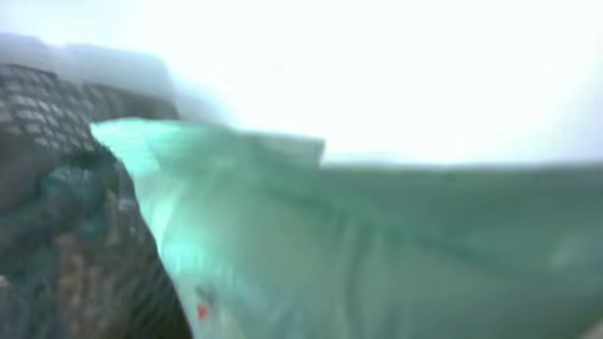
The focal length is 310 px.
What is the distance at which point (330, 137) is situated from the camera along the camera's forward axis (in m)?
0.288
